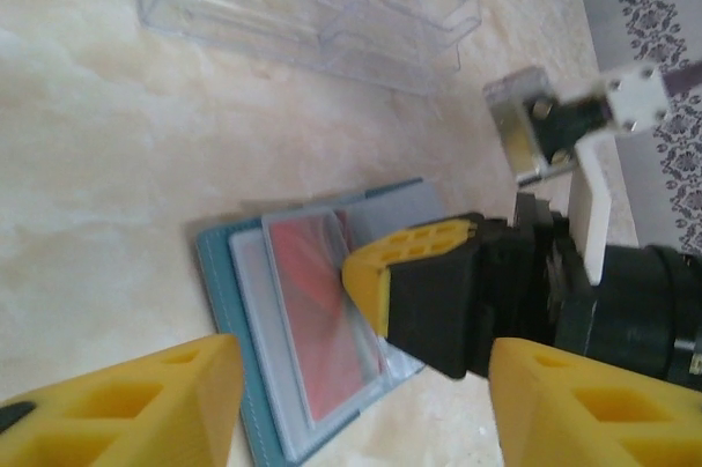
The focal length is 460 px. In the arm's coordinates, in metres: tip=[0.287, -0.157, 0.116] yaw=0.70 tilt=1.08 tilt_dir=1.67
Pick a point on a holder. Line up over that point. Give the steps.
Holder: pixel (220, 265)
Where the gripper would land: (154, 360)
Error right in the image ≈ 0.015 m
Error up in the image ≈ 0.035 m
Image right, in the arm's axes = (cos(yaw), sin(yaw)) = (cos(0.70), sin(0.70)) = (0.765, 0.644)
Image up, in the arm's axes = (-sin(yaw), cos(yaw)) = (-0.644, 0.765)
Move = error right × image right + error up × image up = 0.015 × (0.765, 0.644) + 0.035 × (-0.644, 0.765) = (-0.011, 0.036) m
New position = tip + move = (0.287, -0.157) + (-0.011, 0.036) = (0.276, -0.121) m
Length of the move = √((-0.011)² + 0.036²) = 0.038 m
Already lined up (within 0.02 m)? 0.038 ≥ 0.02, so no
